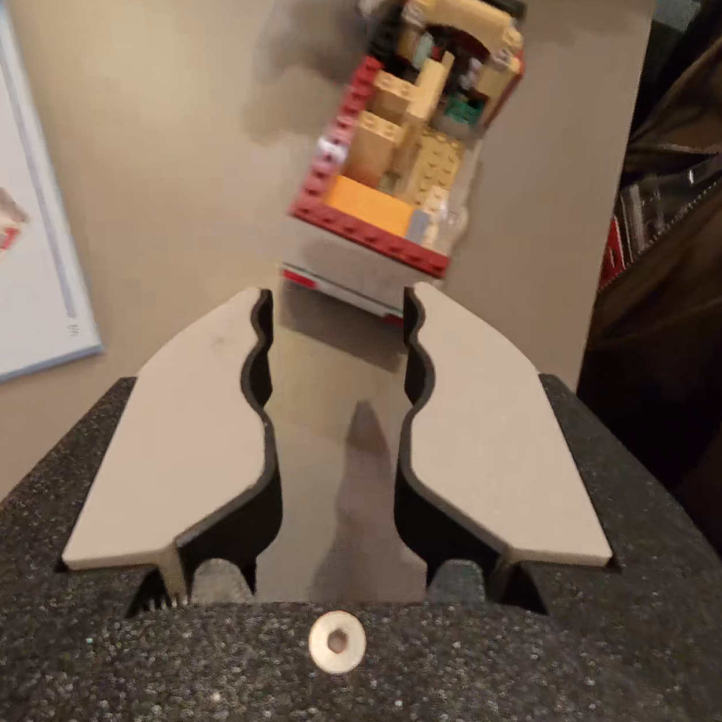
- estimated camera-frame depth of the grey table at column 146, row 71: 21.9 cm
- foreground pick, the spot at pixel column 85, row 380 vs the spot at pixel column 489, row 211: the spot at pixel column 85, row 380
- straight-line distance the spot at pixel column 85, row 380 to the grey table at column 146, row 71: 15.9 cm
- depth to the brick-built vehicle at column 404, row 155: 18.3 cm
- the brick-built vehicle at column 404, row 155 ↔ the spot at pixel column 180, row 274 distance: 10.8 cm
